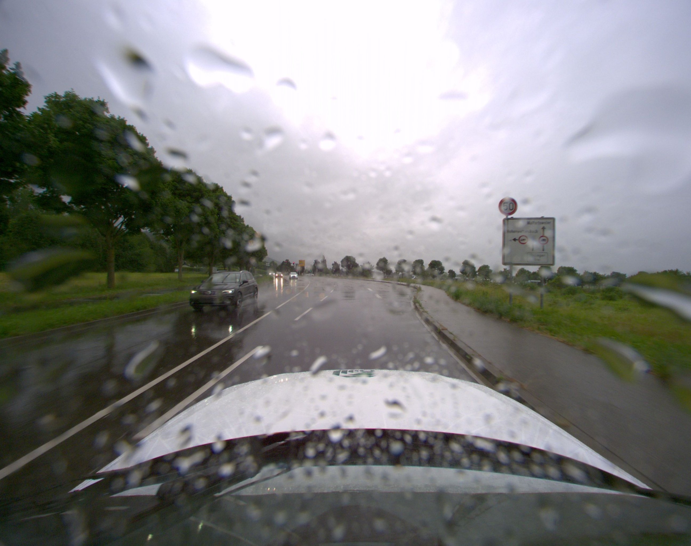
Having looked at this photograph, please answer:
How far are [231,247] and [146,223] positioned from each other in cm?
1750

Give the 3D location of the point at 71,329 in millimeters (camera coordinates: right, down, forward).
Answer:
(-7517, 1538, 6978)

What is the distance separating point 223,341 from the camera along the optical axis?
5862mm

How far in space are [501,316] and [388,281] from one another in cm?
3660

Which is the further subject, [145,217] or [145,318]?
[145,217]

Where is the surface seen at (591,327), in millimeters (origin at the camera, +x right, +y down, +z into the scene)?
(5308, 1216, 5690)

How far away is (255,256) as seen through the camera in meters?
61.6

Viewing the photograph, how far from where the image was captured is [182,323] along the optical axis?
26.4 meters

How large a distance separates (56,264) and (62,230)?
868 cm

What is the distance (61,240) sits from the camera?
4700cm

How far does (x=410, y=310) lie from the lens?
10171mm

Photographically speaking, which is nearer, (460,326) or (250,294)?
(460,326)

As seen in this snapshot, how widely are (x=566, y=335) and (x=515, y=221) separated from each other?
4.27m

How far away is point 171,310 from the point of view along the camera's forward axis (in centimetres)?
1184

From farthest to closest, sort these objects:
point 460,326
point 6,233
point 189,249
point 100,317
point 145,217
point 189,249, point 145,217, point 6,233, point 100,317, point 460,326

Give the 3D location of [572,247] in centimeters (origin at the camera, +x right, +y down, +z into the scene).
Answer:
(663, -70, 772)

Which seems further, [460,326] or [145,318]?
[145,318]

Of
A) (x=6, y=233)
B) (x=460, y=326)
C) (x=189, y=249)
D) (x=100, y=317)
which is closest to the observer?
(x=460, y=326)

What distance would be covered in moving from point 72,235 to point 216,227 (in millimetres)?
43537

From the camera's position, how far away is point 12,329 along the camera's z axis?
5.81 m

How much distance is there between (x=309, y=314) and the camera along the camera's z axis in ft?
30.8

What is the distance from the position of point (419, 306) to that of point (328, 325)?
4624 mm

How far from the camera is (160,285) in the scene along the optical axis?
71.3ft
